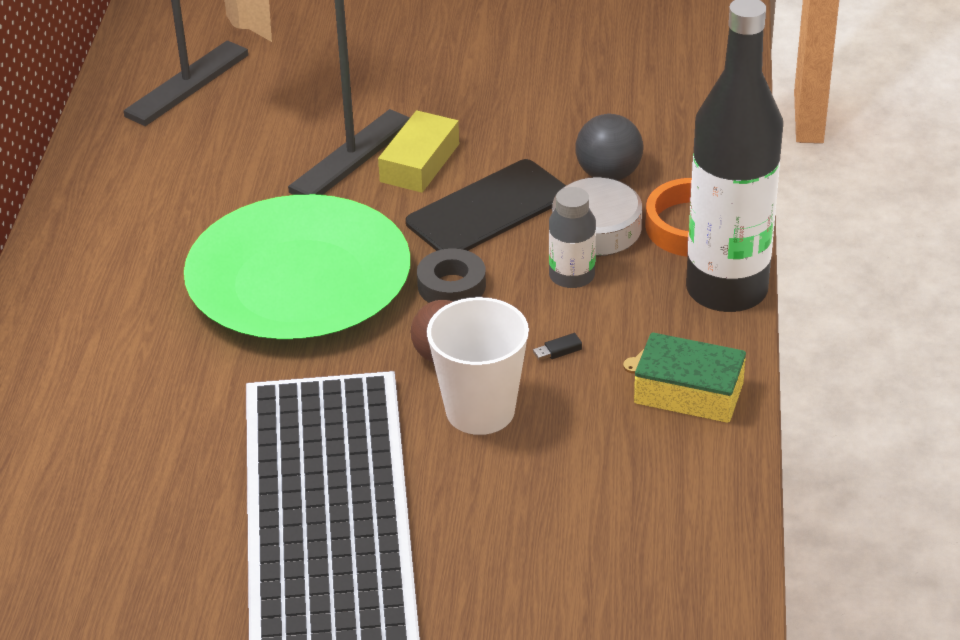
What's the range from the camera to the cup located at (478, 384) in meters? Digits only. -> 1.67
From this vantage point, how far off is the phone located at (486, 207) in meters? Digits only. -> 1.95
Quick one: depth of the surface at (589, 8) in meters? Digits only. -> 2.23
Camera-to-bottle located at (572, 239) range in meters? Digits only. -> 1.83
